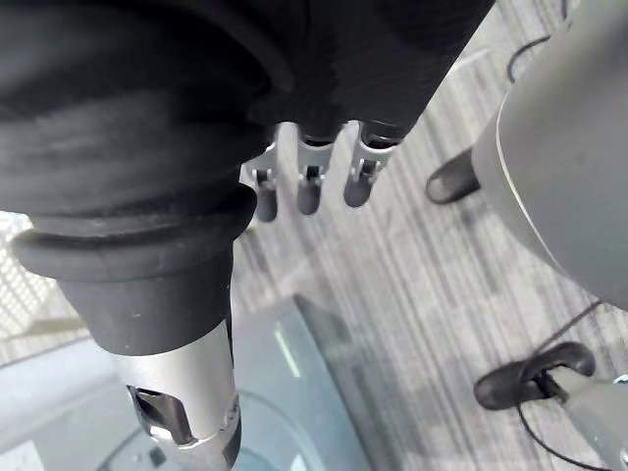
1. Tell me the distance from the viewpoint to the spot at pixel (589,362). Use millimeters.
Roughly 494mm.
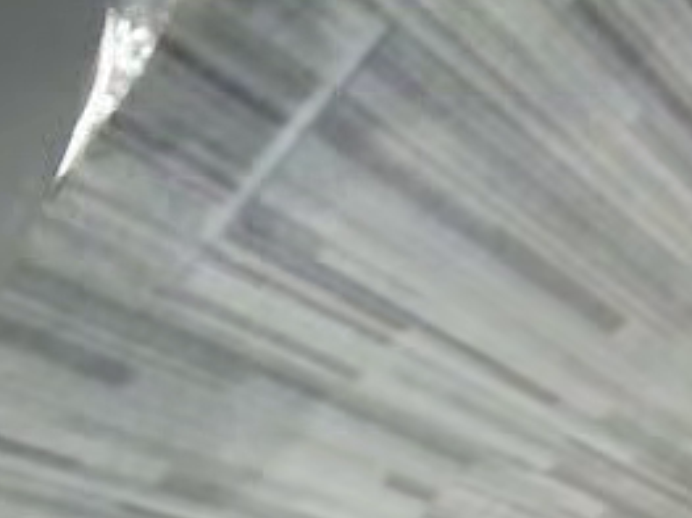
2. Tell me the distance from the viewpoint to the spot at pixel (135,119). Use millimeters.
Roughly 651mm.
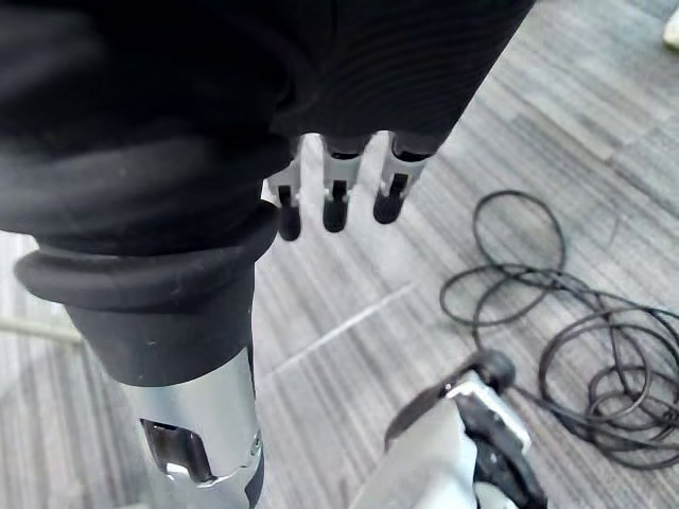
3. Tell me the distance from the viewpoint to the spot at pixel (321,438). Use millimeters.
Roughly 443mm.
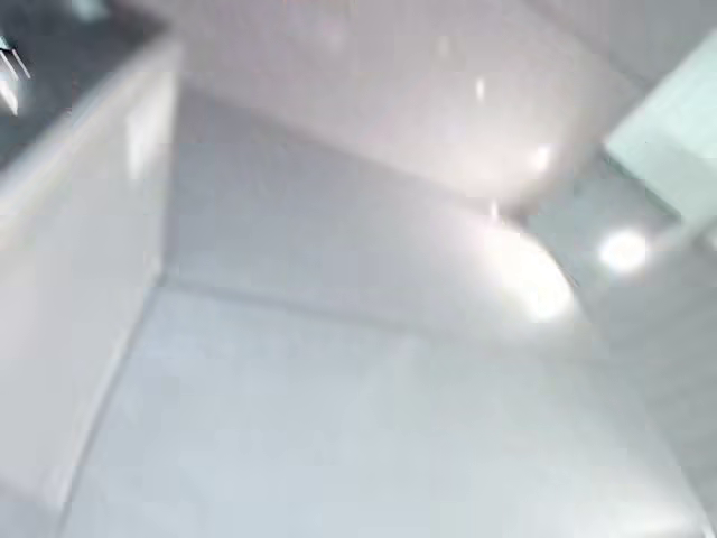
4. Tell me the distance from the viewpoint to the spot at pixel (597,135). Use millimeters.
Roughly 1157mm.
